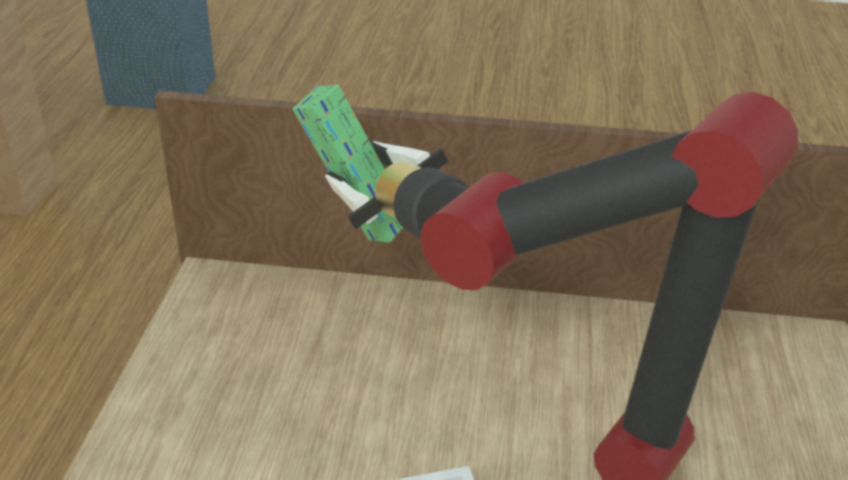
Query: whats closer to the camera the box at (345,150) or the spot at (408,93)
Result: The box at (345,150).
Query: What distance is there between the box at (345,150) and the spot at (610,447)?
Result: 0.43 m.
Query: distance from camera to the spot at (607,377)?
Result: 1.39 m.
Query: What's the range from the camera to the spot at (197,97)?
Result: 1.44 m.
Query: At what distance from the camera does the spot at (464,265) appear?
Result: 0.88 m.
